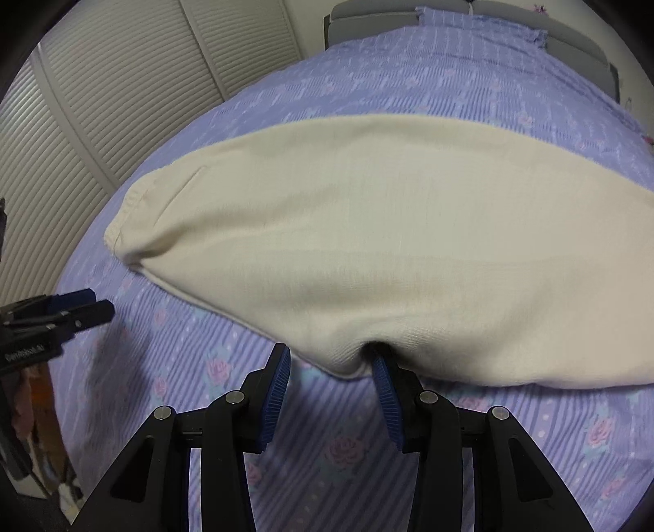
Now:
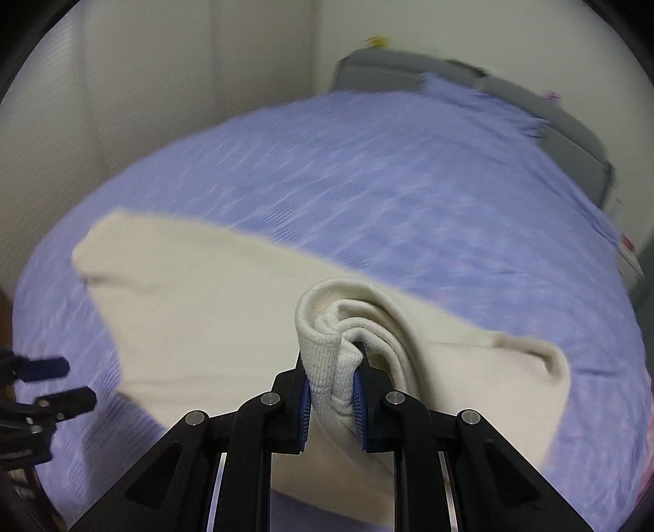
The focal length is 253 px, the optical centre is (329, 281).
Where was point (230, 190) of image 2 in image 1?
[319, 111]
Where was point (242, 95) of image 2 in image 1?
[234, 76]
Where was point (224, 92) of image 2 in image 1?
[215, 78]
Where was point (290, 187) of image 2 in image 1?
[392, 97]
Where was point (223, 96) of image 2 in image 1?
[216, 82]
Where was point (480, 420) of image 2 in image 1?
on the gripper
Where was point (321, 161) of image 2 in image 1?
[396, 78]
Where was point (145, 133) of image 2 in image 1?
[145, 140]
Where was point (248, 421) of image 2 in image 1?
on the gripper
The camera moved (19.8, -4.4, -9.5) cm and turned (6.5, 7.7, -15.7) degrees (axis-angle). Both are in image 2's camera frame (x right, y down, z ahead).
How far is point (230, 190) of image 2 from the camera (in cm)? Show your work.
Same point in image 1: (319, 111)
Lens distortion: too large to triangulate
Estimated depth ≈ 44.2 cm
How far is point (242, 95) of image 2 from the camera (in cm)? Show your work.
Same point in image 1: (234, 76)
Lens distortion: too large to triangulate
Estimated depth ≈ 134.6 cm
